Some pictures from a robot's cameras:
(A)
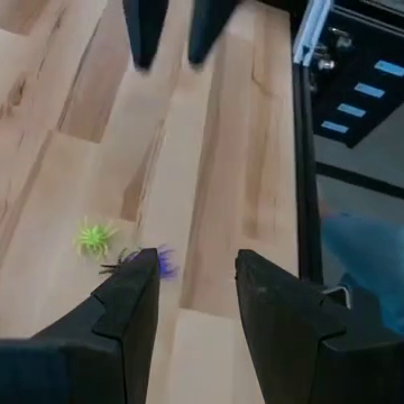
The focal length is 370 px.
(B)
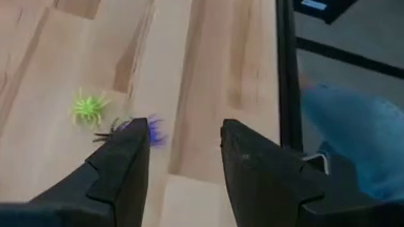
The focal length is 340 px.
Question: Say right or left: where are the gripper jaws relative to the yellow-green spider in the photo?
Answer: Right.

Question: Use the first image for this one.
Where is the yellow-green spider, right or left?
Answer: Left.

